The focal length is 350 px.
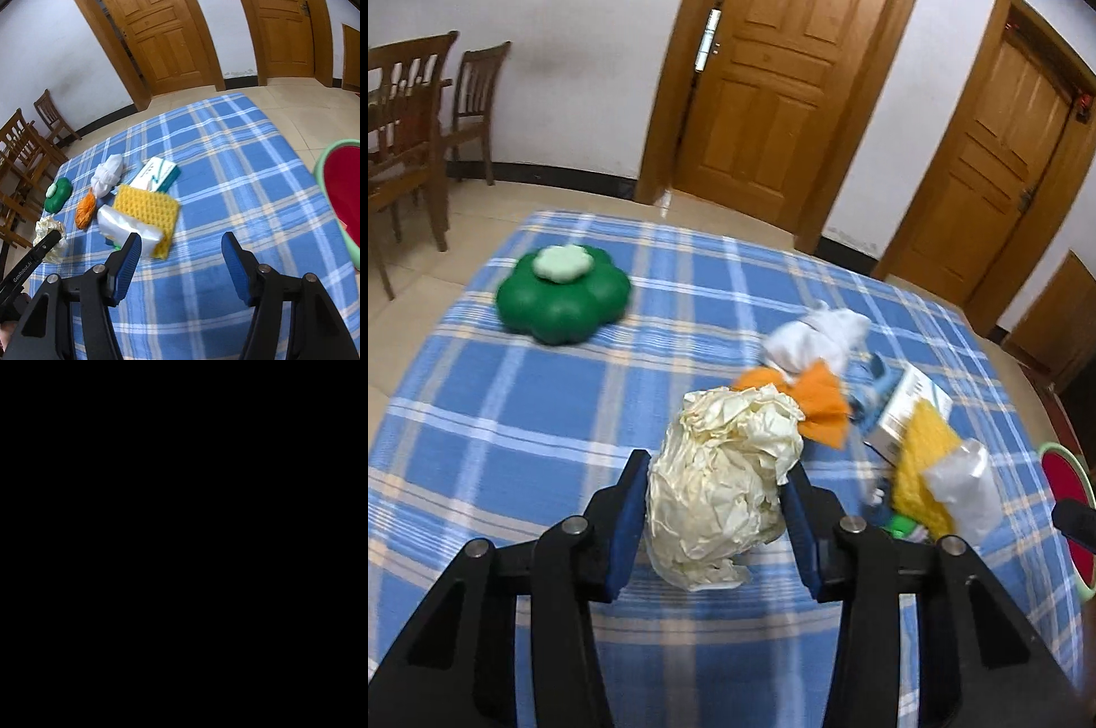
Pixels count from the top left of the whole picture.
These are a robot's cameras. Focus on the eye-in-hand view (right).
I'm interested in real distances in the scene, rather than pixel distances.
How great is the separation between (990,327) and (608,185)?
247.8 centimetres

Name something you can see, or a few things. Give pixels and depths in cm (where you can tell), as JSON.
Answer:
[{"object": "small white carton", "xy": [909, 409]}, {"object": "green flower-shaped container", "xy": [562, 305], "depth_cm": 18.7}, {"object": "clear plastic bag", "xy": [960, 488]}, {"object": "orange wad", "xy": [813, 404], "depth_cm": 17.8}, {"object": "yellow foam net", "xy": [920, 466]}, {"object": "blue plaid cloth", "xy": [509, 426], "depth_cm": 15.1}]

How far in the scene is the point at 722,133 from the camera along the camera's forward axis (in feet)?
5.29

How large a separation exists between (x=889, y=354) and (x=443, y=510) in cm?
34.4

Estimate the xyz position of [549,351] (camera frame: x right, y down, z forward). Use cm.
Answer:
(-11.1, -0.8, 19.1)

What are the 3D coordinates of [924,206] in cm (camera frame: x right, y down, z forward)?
(99.5, -81.3, 145.0)

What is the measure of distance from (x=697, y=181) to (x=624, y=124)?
0.57m

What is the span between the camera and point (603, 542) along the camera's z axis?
0.07 meters

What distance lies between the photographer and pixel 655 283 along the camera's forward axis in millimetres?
266

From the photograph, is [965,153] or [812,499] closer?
[812,499]

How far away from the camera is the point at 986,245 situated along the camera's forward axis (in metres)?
1.70

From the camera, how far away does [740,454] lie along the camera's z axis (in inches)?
3.80

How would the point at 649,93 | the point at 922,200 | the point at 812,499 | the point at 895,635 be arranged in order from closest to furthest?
1. the point at 895,635
2. the point at 812,499
3. the point at 649,93
4. the point at 922,200

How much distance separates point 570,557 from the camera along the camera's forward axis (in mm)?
61

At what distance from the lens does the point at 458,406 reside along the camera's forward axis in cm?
14.7

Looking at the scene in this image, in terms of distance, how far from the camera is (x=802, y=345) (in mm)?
212

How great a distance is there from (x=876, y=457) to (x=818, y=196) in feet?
5.44

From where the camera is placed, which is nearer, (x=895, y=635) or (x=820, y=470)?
(x=895, y=635)
